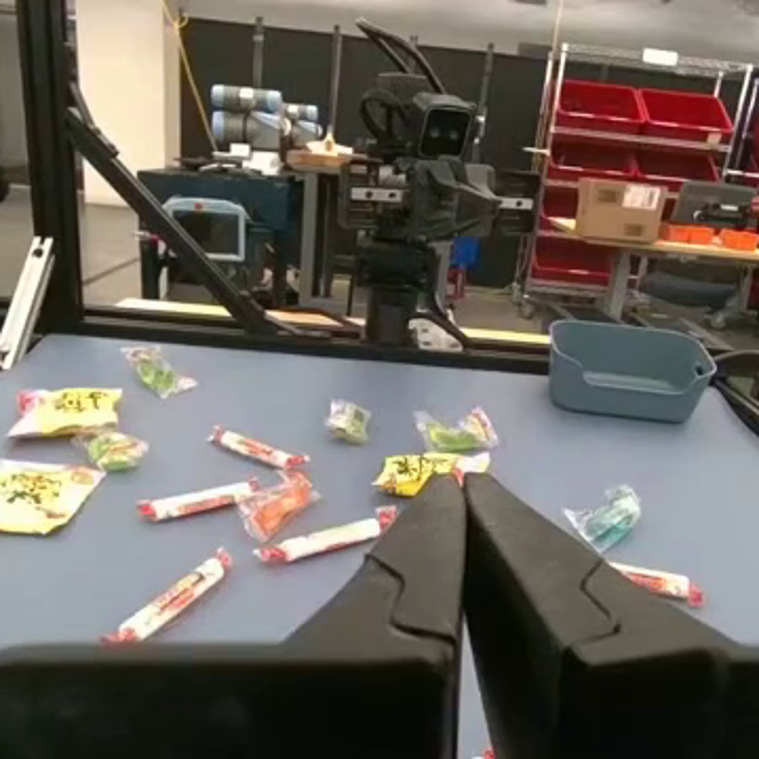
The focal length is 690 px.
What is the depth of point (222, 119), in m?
2.714
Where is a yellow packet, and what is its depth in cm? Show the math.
Position in the image: (62, 412)
Edge pixels: (20, 412), (114, 412)
Size in the image = 114 - 20 = 94 px
Physical size ≈ 6.9 cm
Depth = focal length × physical size / size in the image = 690 × 6.9 / 94 = 50.6 cm
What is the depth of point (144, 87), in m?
4.609
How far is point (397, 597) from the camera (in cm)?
6.6
